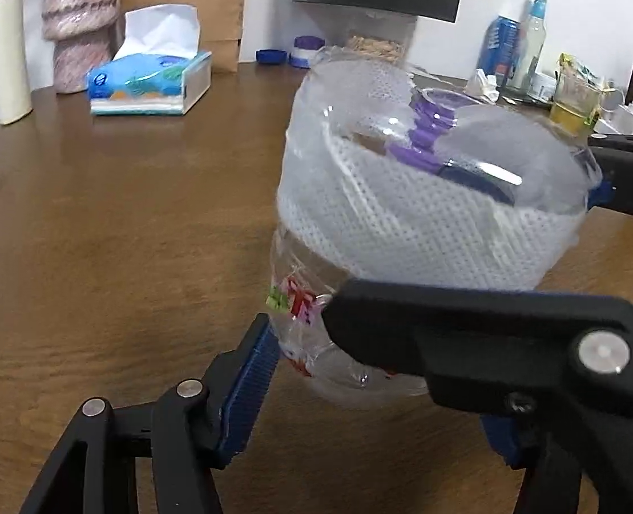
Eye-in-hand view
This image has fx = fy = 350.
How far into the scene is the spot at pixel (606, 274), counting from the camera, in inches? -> 8.9
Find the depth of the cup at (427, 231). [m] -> 0.052
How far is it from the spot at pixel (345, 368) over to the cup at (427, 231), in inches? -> 2.1
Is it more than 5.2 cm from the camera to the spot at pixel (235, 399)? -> yes
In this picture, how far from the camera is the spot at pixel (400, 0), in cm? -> 40.2
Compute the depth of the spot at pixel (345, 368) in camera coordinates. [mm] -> 93
